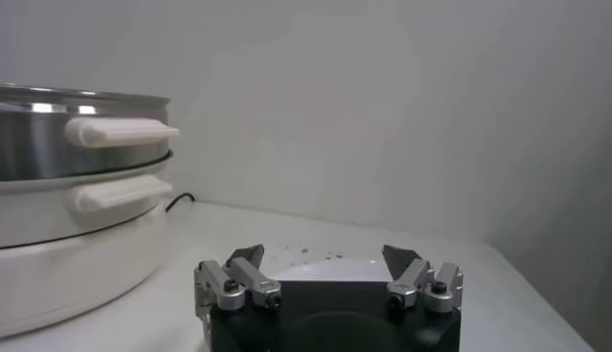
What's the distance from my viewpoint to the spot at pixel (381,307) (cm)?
The camera is 14.5 centimetres from the spot at pixel (381,307).

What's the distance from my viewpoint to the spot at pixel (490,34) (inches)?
It's about 20.9 inches away.

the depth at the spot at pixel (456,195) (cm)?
Estimated at 60.0 centimetres.

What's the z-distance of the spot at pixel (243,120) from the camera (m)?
Maybe 0.645 metres.

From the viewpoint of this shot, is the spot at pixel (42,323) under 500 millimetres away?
yep

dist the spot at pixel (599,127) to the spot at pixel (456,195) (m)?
Roughly 0.254 metres in a straight line.

